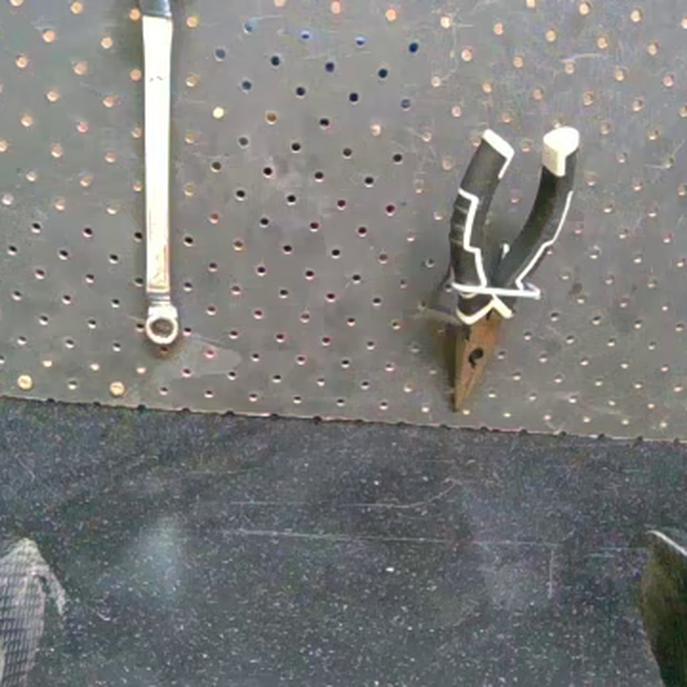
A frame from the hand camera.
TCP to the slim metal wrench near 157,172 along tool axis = 9 in
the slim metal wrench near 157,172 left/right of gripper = Left
